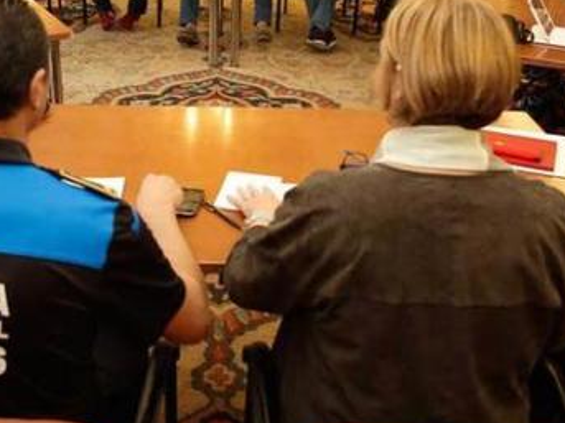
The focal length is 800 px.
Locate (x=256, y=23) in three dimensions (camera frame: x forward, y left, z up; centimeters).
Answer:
(555, 19, 131)

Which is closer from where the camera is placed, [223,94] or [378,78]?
[378,78]

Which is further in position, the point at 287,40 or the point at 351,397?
the point at 287,40

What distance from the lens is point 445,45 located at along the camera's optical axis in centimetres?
128

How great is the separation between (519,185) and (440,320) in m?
0.24

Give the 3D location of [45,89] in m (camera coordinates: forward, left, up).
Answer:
(1.29, 0.40, 0.20)

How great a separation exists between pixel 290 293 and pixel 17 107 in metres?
0.53

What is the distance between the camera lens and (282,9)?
6.02 m

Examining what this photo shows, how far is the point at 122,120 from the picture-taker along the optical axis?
224 centimetres

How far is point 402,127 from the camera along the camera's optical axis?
1341 millimetres

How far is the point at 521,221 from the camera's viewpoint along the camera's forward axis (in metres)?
1.24

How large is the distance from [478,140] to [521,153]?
0.92m

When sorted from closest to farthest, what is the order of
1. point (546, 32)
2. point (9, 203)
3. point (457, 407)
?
point (9, 203) < point (457, 407) < point (546, 32)

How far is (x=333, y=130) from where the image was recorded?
227 centimetres

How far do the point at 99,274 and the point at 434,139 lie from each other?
21.6 inches

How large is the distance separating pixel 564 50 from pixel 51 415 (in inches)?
97.6

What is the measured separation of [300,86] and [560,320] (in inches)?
138

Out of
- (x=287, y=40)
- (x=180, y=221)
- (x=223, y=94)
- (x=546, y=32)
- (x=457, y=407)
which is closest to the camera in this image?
(x=457, y=407)

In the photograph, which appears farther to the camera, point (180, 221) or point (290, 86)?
point (290, 86)

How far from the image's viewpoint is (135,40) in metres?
5.35

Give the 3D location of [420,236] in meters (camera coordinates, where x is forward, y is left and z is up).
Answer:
(1.22, -0.20, -0.03)

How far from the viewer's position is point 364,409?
135cm

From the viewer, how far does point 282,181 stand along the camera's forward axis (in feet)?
6.46
